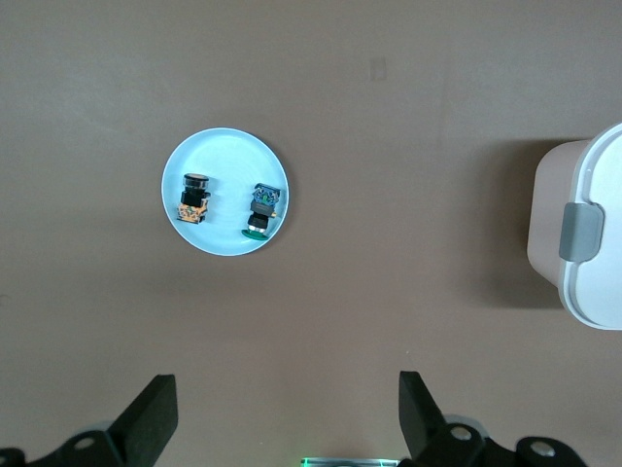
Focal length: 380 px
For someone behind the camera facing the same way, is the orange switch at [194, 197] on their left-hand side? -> yes
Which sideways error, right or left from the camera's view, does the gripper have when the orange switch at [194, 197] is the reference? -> right
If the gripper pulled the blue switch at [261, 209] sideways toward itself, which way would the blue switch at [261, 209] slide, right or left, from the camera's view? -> right
